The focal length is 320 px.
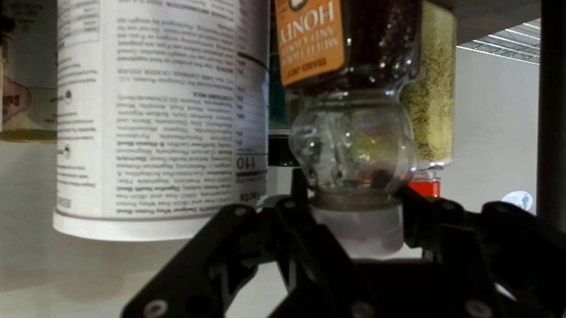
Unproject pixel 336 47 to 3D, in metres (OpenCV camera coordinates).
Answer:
(0.021, -0.045, 0.130)

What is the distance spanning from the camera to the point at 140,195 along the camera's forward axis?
12.3 centimetres

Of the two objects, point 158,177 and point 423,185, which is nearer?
point 158,177

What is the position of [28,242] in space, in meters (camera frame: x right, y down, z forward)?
(-0.311, 0.101, 0.395)

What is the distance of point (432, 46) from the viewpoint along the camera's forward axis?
0.690 feet

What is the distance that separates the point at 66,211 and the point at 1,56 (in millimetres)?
157

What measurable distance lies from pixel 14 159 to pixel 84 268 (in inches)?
6.25

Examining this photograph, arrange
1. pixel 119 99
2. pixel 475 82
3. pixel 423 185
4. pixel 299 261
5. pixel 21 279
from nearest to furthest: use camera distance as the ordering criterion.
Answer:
pixel 299 261, pixel 119 99, pixel 423 185, pixel 21 279, pixel 475 82

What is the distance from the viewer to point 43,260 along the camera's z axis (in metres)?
0.40

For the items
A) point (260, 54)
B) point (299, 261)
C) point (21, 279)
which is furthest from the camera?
point (21, 279)

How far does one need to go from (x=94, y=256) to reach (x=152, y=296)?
41.6 cm

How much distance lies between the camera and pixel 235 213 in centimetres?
11.7

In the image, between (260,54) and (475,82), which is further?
(475,82)

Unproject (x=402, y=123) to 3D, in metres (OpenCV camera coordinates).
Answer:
(0.050, -0.015, 0.137)

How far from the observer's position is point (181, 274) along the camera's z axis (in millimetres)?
89

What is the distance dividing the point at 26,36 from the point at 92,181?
163mm

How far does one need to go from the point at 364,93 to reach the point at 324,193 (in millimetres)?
45

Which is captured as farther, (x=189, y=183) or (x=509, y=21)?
(x=509, y=21)

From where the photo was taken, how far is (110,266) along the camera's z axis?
43.5cm

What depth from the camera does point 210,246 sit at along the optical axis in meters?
0.10

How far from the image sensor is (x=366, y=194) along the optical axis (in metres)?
0.14

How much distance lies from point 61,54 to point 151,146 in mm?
58

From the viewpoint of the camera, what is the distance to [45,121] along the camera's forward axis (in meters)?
0.22
